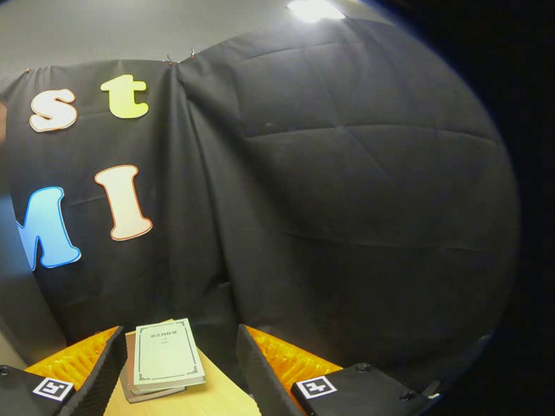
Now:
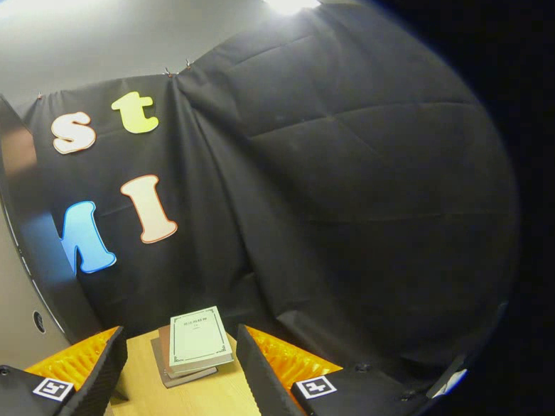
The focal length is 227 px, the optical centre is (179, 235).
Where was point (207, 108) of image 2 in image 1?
[204, 101]
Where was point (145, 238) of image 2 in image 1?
[115, 234]
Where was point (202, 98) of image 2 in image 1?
[201, 90]
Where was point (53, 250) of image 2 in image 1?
[9, 241]
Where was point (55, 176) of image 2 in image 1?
[24, 156]
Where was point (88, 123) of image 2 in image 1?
[72, 101]
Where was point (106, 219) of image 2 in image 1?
[74, 209]
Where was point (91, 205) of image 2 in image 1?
[59, 192]
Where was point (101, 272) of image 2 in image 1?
[62, 268]
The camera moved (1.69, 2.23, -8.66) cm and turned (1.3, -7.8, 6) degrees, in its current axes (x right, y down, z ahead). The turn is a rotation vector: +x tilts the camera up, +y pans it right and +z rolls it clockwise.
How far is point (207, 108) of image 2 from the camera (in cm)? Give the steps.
Match in image 1: (204, 101)
Lens distortion: too large to triangulate
Depth ≈ 82.9 cm
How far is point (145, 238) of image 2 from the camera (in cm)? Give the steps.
Match in image 1: (115, 234)
Lens distortion: small
Without the rotation = (115, 234) rotated by (-1.3, 7.8, -6) degrees = (148, 244)
Shift in y = 244 - 238 = 6 px, too small to triangulate
Depth ≈ 92.2 cm
